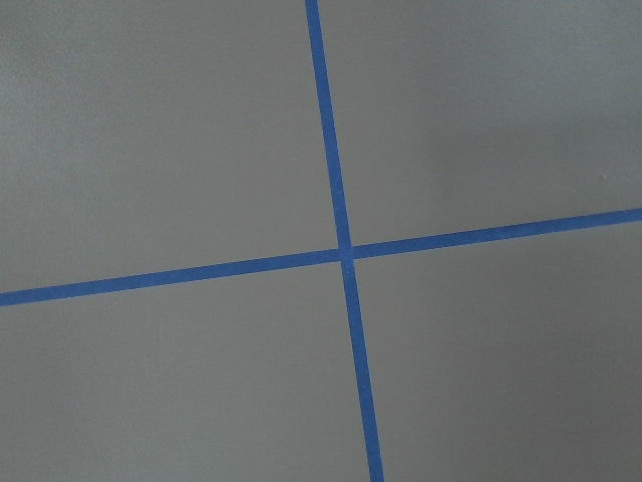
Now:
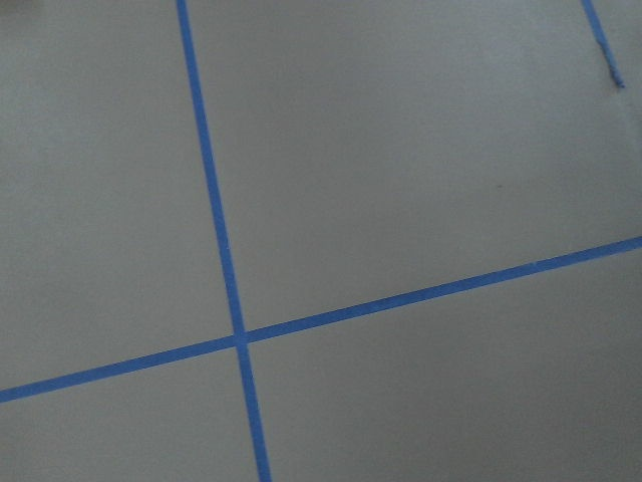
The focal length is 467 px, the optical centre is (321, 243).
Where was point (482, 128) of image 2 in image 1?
out of view
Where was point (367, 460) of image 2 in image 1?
[477, 398]
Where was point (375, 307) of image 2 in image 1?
[501, 234]
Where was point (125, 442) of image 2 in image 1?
[215, 350]
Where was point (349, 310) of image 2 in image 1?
[471, 234]
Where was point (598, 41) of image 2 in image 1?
out of view
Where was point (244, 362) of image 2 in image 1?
[349, 278]
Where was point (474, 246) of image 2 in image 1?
[622, 176]
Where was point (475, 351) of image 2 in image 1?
[610, 294]
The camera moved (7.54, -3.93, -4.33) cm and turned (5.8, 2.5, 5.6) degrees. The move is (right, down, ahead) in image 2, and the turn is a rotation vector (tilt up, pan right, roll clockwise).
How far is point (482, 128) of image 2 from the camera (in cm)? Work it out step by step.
Same point in image 1: out of view, so can't triangulate
Estimated depth ≈ 44.2 cm
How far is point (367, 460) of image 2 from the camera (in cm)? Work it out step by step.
Same point in image 1: (477, 398)
Lens distortion: small
With the camera's turn undone = (477, 398) rotated by (-5.8, -2.5, -5.6) degrees = (477, 434)
Shift in x = 477 - 367 = 110 px
Pixels from centre = 477 - 321 = 156 px
Depth = (focal length × move right - pixels from centre × move ahead) / shift = (467 × 7.54 - 156 × (-4.33)) / 110 = (3521.18 - (-675.48)) / 110 = 4196.66 / 110 = 38.2 cm
